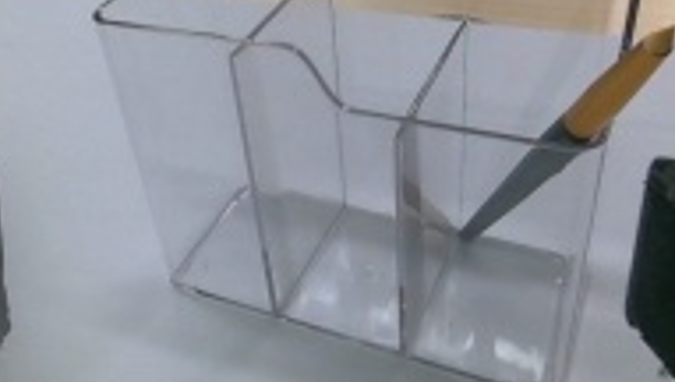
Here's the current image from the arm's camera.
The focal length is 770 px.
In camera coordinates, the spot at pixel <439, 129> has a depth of 168 millimetres.
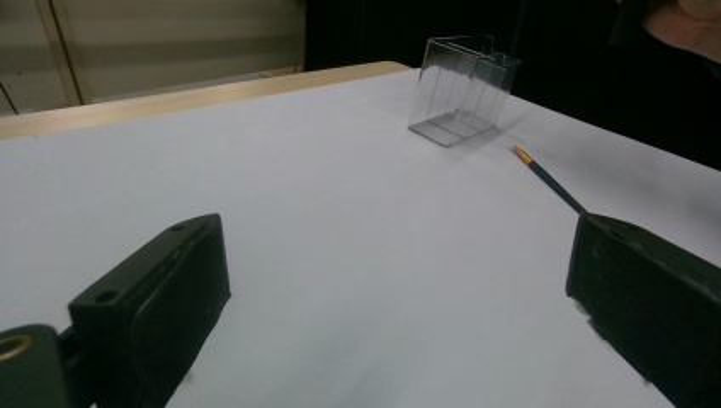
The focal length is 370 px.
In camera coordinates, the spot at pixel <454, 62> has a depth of 375 millimetres.
